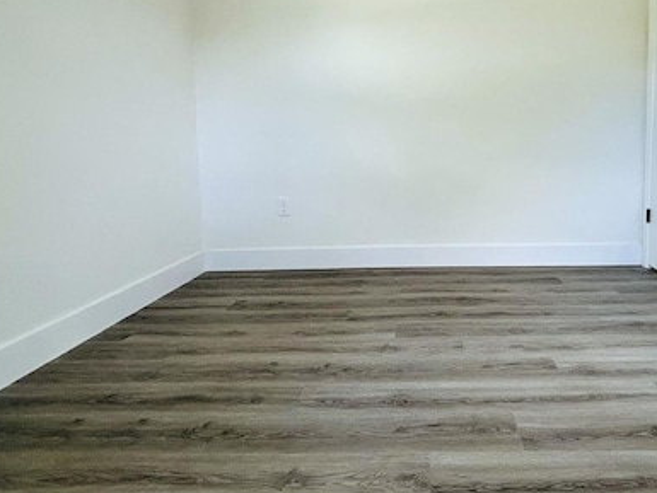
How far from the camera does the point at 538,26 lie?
3047mm

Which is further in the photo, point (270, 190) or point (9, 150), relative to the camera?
point (270, 190)

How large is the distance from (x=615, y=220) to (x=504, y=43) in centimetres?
135

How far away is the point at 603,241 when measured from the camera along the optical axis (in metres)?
3.16

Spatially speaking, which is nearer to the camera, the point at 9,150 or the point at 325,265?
the point at 9,150

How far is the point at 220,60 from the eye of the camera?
3468 millimetres

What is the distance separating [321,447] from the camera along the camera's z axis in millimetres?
1401

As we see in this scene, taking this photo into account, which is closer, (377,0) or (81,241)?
(81,241)

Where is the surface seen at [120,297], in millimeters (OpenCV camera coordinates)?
(-958, 238, 2665)

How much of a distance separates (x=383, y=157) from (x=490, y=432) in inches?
89.6

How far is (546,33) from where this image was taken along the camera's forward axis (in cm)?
304

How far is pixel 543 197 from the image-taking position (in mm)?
3201

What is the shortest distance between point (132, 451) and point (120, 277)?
1.35m

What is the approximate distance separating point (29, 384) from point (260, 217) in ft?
5.99

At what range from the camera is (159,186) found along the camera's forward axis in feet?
10.0

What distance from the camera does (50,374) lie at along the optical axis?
2.06 meters

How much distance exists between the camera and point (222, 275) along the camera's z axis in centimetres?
353

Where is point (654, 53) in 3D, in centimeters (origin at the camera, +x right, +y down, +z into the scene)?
(196, -117, 283)

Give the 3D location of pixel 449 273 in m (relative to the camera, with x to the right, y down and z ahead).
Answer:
(0.77, 0.17, 3.21)

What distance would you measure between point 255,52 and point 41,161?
1.69 m

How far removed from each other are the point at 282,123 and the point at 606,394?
8.50 ft

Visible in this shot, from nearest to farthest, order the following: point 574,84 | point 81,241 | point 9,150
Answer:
point 9,150
point 81,241
point 574,84

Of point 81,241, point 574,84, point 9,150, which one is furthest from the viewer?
point 574,84
